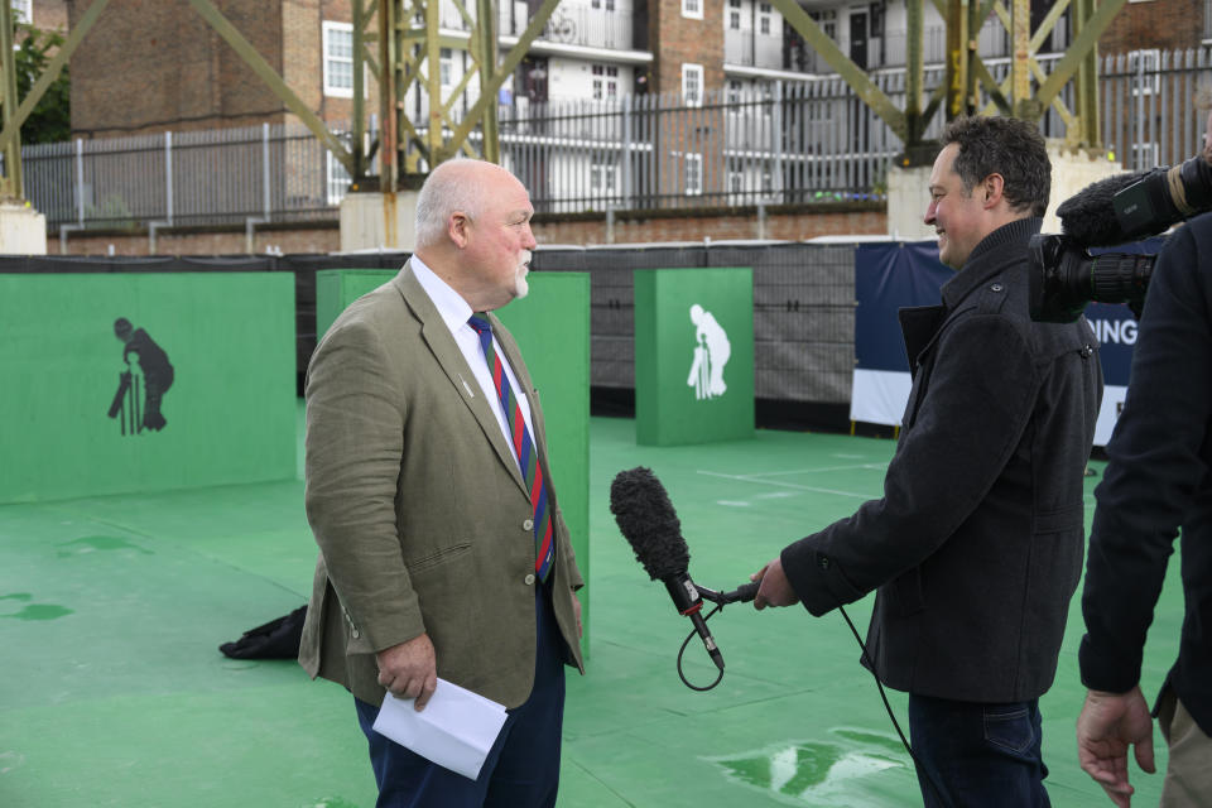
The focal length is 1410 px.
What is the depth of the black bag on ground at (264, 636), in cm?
625.8
